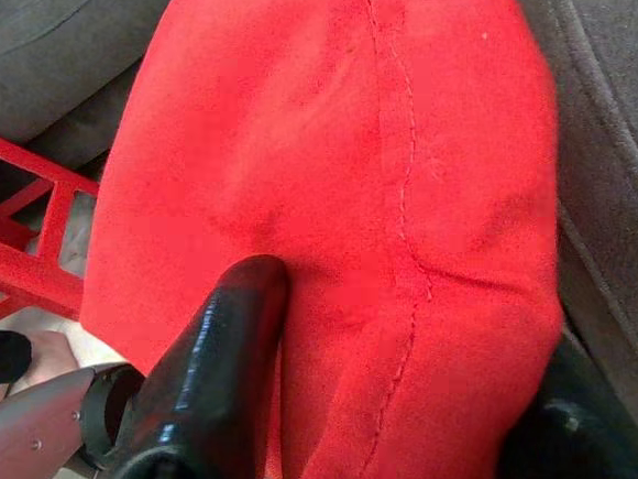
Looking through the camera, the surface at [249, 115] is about 4.6 inches away.
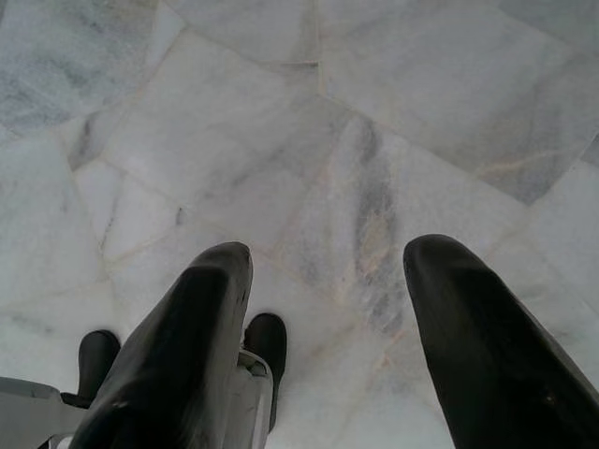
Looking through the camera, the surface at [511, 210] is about 26.5 inches away.
